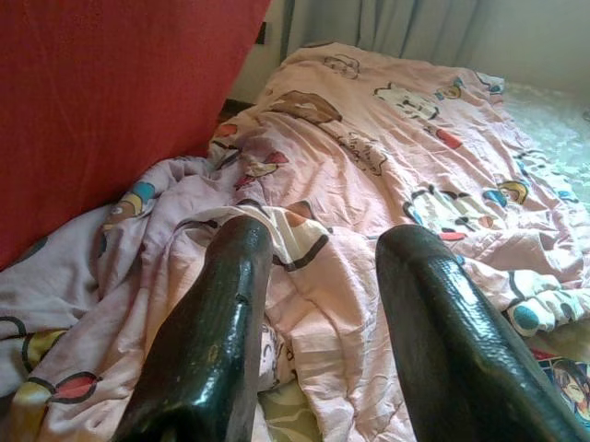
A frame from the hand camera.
* **the spot at pixel x=350, y=413 camera depth:** 37.3 cm
* **the spot at pixel x=16, y=222 camera depth:** 33.7 cm
* **the spot at pixel x=294, y=283 camera depth:** 43.8 cm
* **the spot at pixel x=297, y=203 camera depth:** 59.0 cm
* **the spot at pixel x=353, y=404 camera depth:** 38.2 cm
* **the spot at pixel x=85, y=182 camera depth:** 40.5 cm
